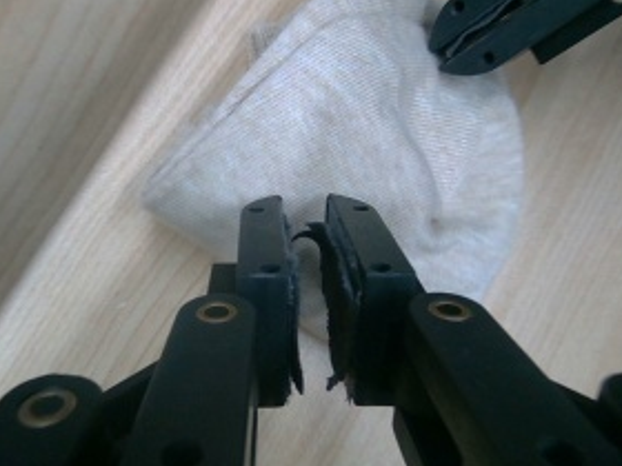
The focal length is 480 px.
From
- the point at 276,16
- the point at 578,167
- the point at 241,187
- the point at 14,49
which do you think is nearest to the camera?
the point at 241,187

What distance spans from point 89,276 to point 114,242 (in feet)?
0.033

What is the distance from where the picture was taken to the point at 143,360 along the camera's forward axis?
0.385ft

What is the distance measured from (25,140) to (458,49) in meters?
0.109

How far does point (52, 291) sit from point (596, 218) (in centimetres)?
16.0

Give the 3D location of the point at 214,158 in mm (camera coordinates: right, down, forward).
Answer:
(-20, -15, 98)

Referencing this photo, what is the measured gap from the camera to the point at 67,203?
115 mm

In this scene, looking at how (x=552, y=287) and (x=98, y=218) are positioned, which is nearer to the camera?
(x=98, y=218)

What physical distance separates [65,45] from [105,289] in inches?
2.46

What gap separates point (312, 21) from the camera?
0.343 feet

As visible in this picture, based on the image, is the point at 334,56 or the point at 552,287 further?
the point at 552,287

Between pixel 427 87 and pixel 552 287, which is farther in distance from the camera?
pixel 552 287

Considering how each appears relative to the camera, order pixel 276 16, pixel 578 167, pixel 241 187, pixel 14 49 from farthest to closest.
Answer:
pixel 578 167, pixel 276 16, pixel 14 49, pixel 241 187

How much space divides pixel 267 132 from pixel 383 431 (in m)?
0.088

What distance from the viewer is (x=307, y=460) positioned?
12.7cm

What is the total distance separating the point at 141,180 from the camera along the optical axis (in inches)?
4.74

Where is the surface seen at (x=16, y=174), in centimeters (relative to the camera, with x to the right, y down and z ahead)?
(-7.2, -1.4, 11.2)

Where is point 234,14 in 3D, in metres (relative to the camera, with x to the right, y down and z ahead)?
(-0.021, -0.059, 0.131)

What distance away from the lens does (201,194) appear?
0.095 meters

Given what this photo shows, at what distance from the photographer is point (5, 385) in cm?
10.8

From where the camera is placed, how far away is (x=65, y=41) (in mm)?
118

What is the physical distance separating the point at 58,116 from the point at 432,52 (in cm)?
9.5

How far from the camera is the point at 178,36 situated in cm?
12.6
